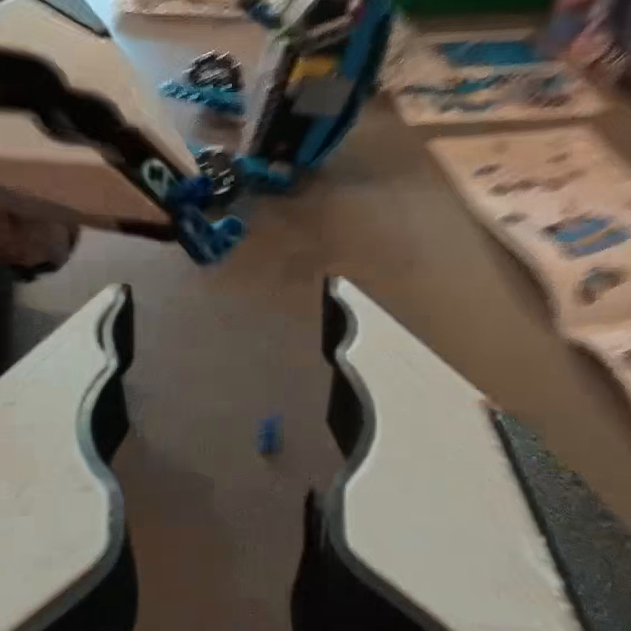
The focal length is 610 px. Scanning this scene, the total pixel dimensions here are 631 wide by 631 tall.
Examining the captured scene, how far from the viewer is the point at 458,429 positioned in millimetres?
93

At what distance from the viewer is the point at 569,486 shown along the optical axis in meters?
0.084

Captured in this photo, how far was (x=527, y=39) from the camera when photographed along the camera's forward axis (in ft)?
1.986

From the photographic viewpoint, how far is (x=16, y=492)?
7.4cm

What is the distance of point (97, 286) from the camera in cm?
32.4

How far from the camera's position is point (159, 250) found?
1.153 feet

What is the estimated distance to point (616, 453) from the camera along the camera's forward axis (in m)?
0.314

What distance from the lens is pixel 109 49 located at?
0.583ft

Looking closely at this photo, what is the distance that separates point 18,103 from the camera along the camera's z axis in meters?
0.188
